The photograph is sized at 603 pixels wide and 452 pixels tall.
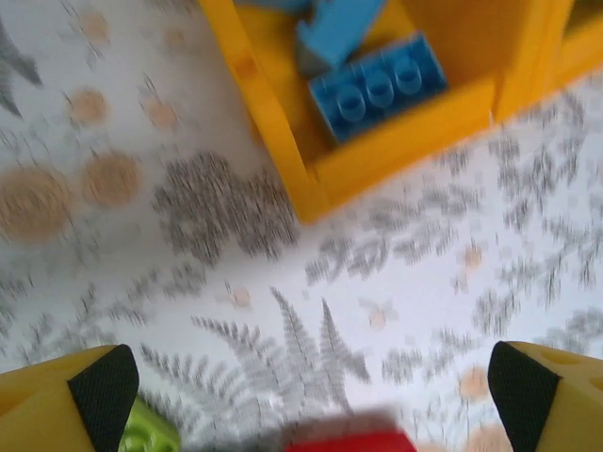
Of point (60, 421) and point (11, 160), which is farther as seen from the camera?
point (11, 160)

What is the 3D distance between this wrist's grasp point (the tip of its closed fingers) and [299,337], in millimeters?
103

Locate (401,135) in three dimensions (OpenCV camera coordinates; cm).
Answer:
(4.2, -4.0, 15.9)

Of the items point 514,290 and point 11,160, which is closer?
point 11,160

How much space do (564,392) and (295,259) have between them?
0.139 m

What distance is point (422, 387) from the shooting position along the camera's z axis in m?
0.198

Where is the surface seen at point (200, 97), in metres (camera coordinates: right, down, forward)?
(-0.055, -0.068, 0.194)

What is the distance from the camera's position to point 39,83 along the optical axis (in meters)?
0.187

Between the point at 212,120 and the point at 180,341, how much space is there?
11.7 cm

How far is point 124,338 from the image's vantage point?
0.609 feet

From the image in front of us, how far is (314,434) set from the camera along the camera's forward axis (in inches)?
7.56

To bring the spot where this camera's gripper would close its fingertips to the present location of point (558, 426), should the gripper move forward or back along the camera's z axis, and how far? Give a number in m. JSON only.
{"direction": "back", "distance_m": 0.024}

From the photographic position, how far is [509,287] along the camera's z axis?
8.05 inches

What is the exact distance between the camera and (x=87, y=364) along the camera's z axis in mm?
78

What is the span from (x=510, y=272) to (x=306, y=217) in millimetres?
126

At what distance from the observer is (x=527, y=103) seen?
17.3cm

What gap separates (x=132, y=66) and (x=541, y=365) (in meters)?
0.214

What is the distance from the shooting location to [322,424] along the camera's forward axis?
0.193m

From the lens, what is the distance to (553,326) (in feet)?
0.676

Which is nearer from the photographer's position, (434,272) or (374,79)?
(374,79)

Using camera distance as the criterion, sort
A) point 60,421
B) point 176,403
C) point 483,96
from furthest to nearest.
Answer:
point 176,403
point 483,96
point 60,421

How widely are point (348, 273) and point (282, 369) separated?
0.061m

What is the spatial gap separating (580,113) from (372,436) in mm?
218

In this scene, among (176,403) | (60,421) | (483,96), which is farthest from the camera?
(176,403)

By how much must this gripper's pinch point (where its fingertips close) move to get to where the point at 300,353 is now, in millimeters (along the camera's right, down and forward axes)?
(-4, 33, 99)

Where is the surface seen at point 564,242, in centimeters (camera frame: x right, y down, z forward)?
(14.9, 0.9, 20.9)

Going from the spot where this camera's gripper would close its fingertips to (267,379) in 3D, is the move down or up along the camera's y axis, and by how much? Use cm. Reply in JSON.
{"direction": "down", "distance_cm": 4.6}
